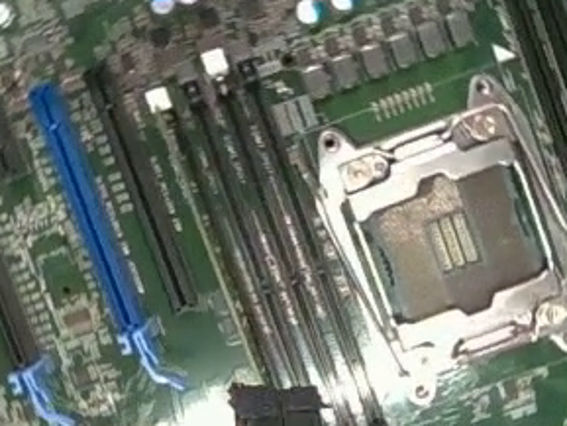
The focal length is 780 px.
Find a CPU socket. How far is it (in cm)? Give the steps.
Position in the image: (467, 264)
Edges: (420, 129), (496, 350)
Apparent span = √((496 − 420)² + (350 − 129)²) = 234 px
Actual span ≈ 8.3 cm
Depth = focal length × actual span / apparent span = 780 × 8.3 / 234 = 27.7 cm
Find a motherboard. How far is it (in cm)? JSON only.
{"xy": [350, 138], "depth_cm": 27.2}
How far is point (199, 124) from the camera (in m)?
0.269
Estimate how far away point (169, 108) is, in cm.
26.3
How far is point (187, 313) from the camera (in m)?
0.278
